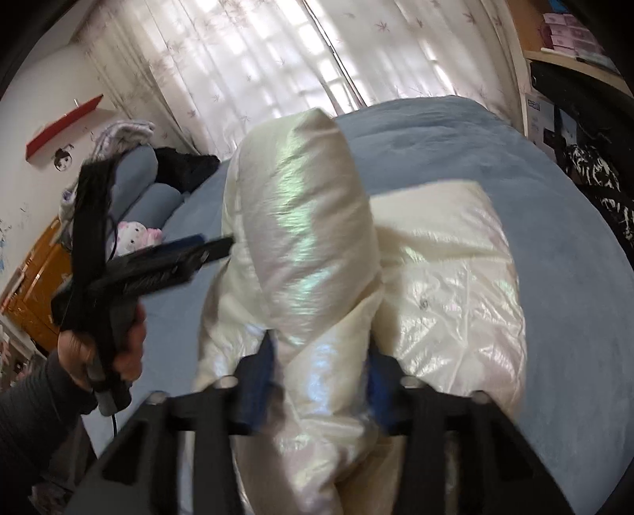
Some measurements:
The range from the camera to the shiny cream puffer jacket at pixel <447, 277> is 0.14 m.
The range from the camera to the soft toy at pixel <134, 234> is 0.77 m.
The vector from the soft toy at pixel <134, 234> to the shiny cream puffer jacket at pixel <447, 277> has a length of 1.05 m.
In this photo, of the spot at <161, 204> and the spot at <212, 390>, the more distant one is the spot at <161, 204>.
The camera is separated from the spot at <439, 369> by 0.11 m.
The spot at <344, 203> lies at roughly 0.11 m from the camera.
